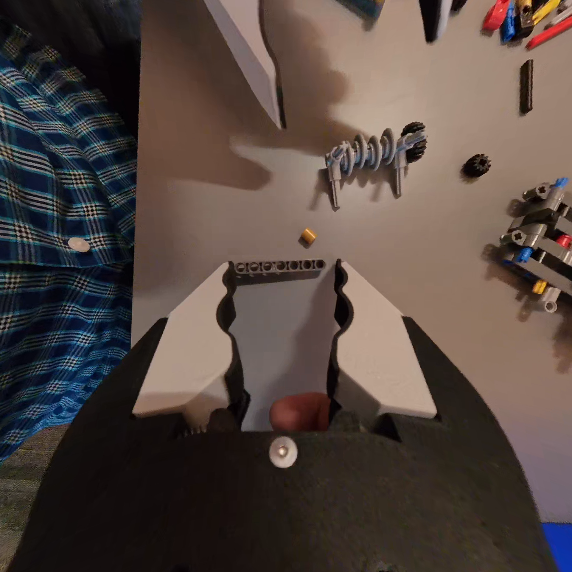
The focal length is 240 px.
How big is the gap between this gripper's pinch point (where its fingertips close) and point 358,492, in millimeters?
121

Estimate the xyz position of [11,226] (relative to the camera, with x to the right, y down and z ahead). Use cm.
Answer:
(-12.6, -2.7, 11.0)

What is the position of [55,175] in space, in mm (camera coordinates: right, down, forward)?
(-130, -63, 136)

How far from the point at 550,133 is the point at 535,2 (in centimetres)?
8.3

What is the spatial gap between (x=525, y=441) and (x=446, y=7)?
0.242m

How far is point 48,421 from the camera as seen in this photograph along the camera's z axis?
0.786 ft

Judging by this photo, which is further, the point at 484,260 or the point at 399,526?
the point at 484,260

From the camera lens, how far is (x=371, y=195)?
0.510 feet

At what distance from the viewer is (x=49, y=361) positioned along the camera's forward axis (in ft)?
0.549

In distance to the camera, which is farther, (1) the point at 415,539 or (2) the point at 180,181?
(2) the point at 180,181

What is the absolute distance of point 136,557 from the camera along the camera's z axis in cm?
3.7

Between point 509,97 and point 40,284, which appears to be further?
point 509,97

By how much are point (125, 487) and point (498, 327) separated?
0.664 ft

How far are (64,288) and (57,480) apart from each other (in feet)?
0.472

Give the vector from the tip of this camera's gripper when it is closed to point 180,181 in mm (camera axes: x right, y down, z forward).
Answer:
(-68, -52, 2)

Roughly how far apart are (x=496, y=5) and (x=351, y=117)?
0.106 m

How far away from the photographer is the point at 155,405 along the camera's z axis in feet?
0.202

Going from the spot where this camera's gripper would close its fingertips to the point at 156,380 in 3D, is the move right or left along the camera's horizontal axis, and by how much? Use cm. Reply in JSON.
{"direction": "left", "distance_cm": 3.7}

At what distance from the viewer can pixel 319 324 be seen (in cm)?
15.6

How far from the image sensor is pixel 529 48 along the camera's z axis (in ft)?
0.503

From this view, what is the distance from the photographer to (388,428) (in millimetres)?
62

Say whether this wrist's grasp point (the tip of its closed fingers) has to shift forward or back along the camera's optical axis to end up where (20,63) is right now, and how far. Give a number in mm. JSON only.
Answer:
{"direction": "forward", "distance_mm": 47}

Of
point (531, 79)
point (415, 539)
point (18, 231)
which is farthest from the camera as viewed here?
point (531, 79)

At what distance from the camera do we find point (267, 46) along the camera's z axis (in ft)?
0.329

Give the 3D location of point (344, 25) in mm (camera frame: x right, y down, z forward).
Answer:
(37, -167, 154)

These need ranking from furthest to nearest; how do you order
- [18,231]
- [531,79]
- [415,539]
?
[531,79]
[18,231]
[415,539]

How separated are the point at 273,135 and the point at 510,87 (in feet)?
0.510
